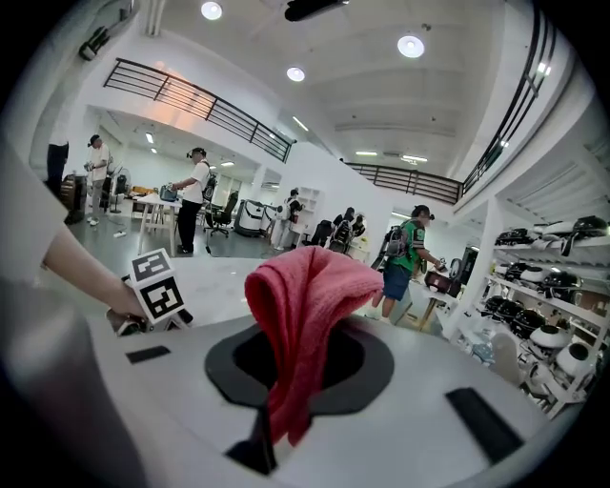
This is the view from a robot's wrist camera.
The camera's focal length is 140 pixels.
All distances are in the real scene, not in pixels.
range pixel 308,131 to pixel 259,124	8.7 ft.
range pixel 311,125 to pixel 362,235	17.7 ft.
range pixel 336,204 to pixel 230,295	12.0 ft.
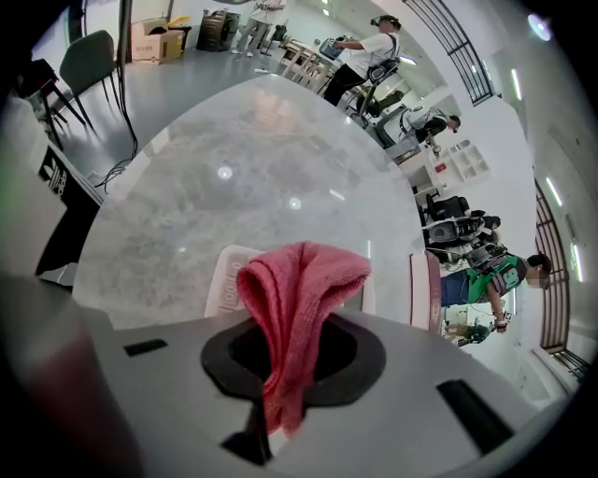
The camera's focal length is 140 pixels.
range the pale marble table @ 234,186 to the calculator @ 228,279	0.3 ft.
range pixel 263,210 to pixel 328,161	0.5 ft.
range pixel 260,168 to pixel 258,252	0.3 ft.
